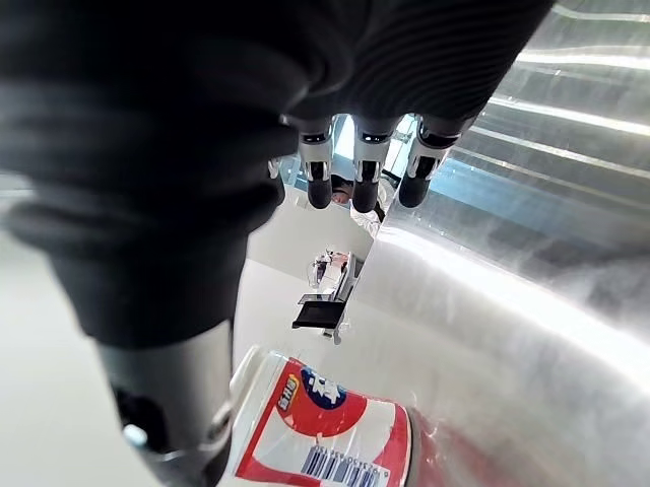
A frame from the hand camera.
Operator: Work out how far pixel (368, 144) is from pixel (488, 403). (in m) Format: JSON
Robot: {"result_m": 0.172}
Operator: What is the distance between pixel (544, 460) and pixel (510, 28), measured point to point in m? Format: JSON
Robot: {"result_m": 0.190}
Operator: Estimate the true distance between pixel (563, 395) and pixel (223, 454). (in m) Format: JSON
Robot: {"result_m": 0.174}
